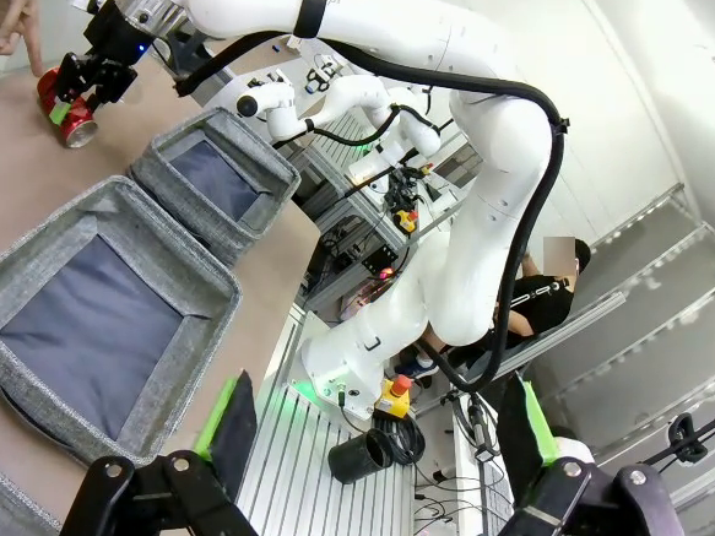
[request] What depth does the camera see the spot at (692,324) at? I need it in m.
[reply] 2.44 meters.
[request] What depth does the camera see the spot at (574,339) at? I need it in m.
[reply] 3.16 meters.
[request] What depth does the camera see the spot at (163,206) at? I need it in m.
[reply] 0.60 meters.
[request] What depth does the camera see the spot at (669,153) at? I need it in m.
[reply] 3.15 meters.
